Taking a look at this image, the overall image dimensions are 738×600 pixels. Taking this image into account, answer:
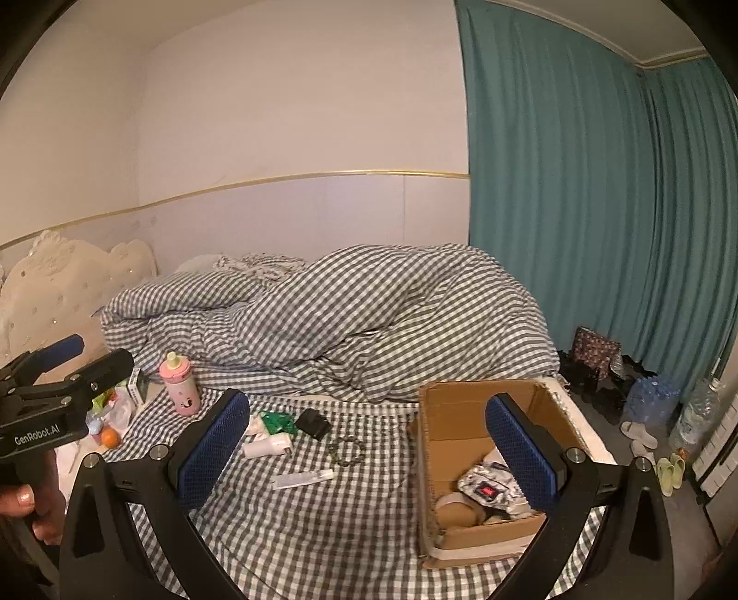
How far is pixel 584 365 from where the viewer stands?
137.7cm

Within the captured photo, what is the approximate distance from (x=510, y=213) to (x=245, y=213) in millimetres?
1426

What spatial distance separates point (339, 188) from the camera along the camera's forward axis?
1312 mm

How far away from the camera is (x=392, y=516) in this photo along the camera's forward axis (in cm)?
36.5

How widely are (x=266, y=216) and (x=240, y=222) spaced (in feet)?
0.540

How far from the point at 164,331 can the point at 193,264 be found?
2.305ft

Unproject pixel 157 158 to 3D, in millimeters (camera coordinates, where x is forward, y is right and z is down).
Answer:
(1256, -1358, -971)

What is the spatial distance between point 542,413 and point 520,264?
123.5cm

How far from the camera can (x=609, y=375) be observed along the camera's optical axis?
1.414m

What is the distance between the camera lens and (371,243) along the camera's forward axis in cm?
140.2

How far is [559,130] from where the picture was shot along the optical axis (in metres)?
1.105

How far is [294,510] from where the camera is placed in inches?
14.69

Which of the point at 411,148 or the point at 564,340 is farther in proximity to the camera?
the point at 564,340

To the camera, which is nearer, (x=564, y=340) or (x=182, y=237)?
(x=182, y=237)

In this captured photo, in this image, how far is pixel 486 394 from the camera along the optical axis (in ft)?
1.491

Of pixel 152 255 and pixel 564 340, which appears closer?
pixel 152 255

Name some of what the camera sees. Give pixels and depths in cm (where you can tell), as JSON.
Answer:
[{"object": "patterned pouch", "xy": [489, 485], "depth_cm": 33.4}, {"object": "tape roll", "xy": [457, 508], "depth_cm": 35.8}, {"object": "pink baby bottle", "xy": [180, 383], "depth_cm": 55.1}, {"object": "bracelet", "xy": [346, 453]}, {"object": "box", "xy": [461, 416], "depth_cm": 47.8}, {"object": "tube", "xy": [302, 480], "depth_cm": 43.0}]

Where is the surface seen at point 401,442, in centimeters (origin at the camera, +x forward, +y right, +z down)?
(51.6, 6.3, 26.1)
